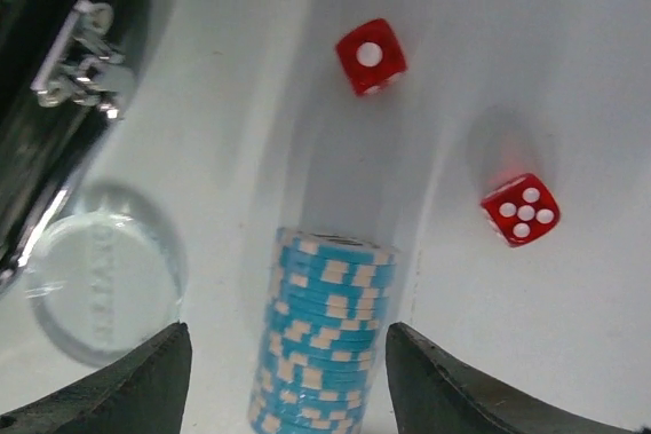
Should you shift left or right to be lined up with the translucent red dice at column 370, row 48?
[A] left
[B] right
B
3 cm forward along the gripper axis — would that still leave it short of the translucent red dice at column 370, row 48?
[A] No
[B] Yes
B
